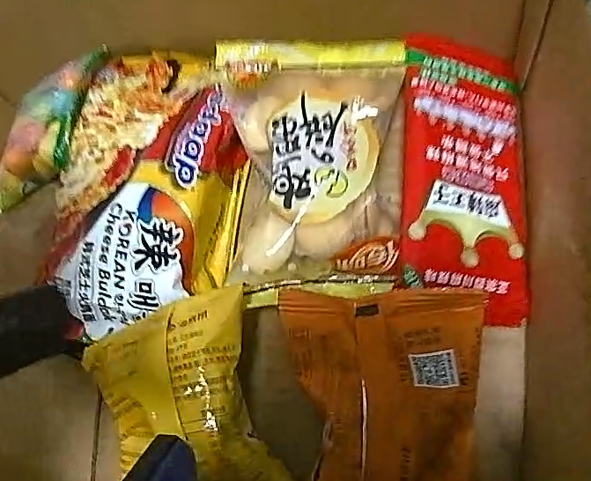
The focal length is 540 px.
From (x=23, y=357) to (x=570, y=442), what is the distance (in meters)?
0.159

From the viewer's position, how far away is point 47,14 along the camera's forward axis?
247mm

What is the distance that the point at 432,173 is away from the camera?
21.4cm

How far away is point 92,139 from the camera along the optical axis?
0.840 ft

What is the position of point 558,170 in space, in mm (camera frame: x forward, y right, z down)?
(179, 94, -27)

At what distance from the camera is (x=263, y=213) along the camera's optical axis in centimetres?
22.7

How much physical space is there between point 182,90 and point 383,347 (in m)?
0.161

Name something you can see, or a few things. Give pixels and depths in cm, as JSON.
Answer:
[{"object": "cardboard box", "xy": [585, 399], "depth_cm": 14.0}]

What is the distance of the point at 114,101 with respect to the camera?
265mm

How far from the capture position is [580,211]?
0.512 ft

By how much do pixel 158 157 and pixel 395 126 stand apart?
4.16 inches

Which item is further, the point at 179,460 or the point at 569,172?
the point at 569,172

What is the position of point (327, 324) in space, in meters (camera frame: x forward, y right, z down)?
(0.197, 0.011, 0.031)

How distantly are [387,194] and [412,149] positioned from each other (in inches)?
0.87

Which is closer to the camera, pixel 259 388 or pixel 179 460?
pixel 179 460

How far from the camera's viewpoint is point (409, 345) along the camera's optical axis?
0.188m

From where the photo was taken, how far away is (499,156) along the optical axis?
8.85 inches

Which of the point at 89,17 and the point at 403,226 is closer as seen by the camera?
the point at 403,226
